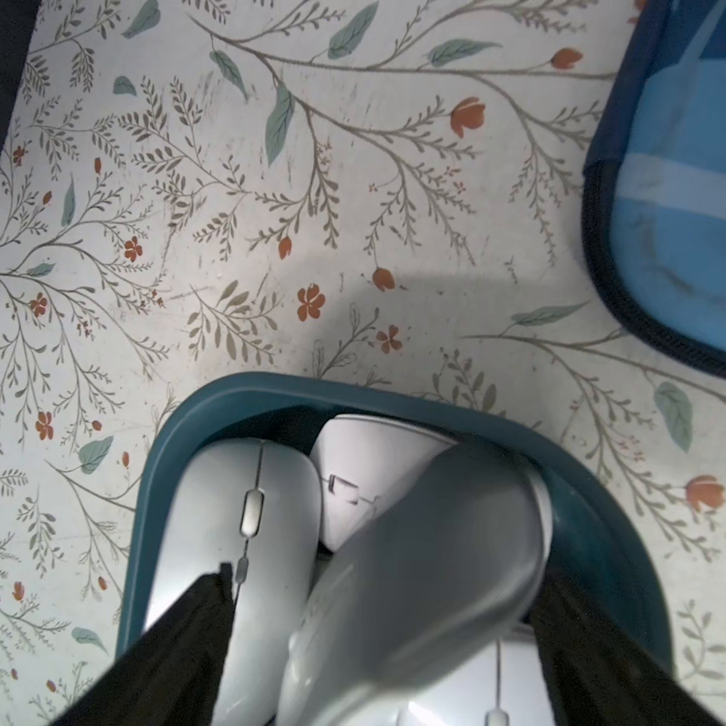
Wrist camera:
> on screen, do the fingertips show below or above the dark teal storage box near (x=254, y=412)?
below
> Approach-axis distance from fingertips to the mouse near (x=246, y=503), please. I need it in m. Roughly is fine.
approximately 0.05 m
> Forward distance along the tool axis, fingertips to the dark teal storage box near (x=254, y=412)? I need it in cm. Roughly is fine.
approximately 7 cm
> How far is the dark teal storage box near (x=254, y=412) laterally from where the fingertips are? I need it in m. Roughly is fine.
left: 0.05 m
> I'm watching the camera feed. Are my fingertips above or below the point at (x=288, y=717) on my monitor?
above
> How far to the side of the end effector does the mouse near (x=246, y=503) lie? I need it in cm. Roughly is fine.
left: 5 cm
